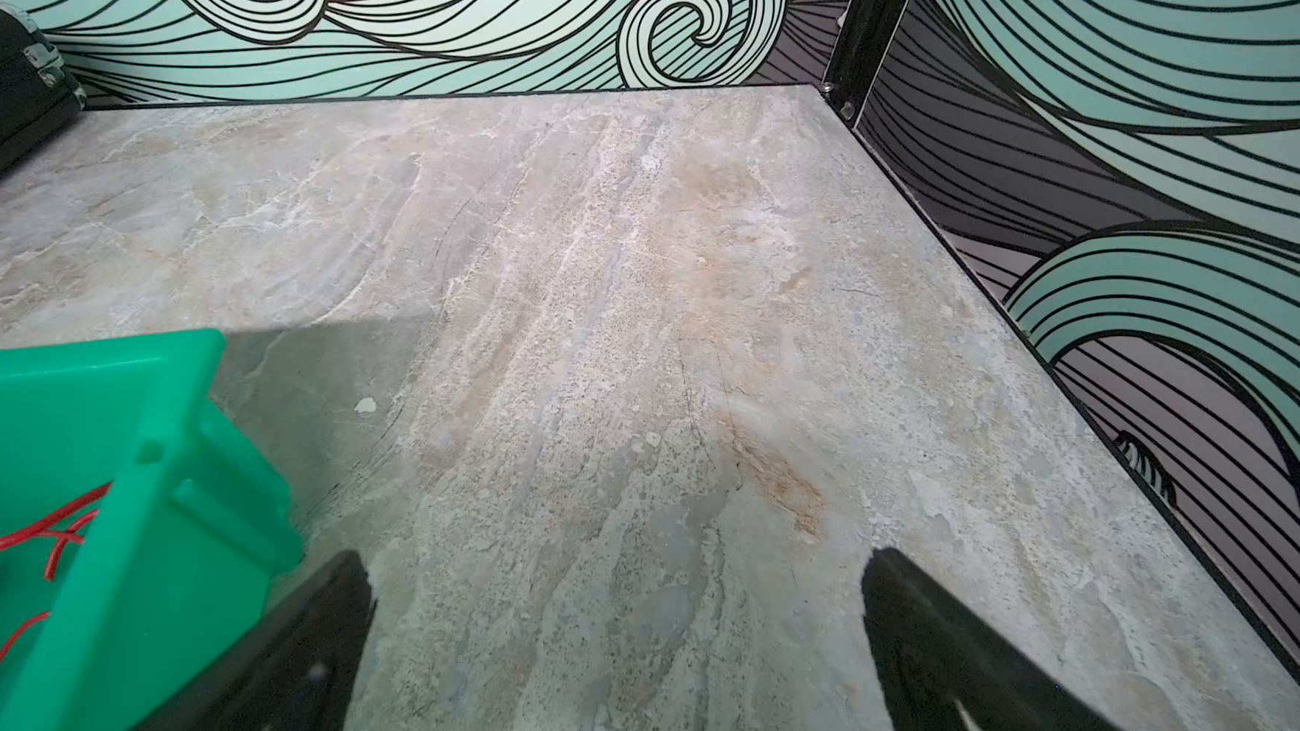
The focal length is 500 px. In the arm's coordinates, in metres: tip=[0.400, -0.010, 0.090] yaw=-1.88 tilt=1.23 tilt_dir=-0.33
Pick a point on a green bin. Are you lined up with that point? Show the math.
Green bin: at (54, 407)
Spot straight below the gripper: (591, 667)
Error right in the picture: about -0.146 m
Error up in the picture: about 0.043 m
Picture right, in the arm's axes = (cos(yaw), sin(yaw)) = (cos(-1.88), sin(-1.88)) = (-0.304, -0.953)
Picture up, in the arm's axes = (-sin(yaw), cos(yaw)) = (0.953, -0.304)
Move = error right * picture right + error up * picture up = -0.146 * (-0.304, -0.953) + 0.043 * (0.953, -0.304) = (0.085, 0.126) m
Target = tip + move = (0.400, -0.010) + (0.085, 0.126) = (0.485, 0.116) m
Length of the move = sqrt(0.085^2 + 0.126^2) = 0.152 m
Lined up (within 0.02 m)? 0.152 >= 0.02, so no
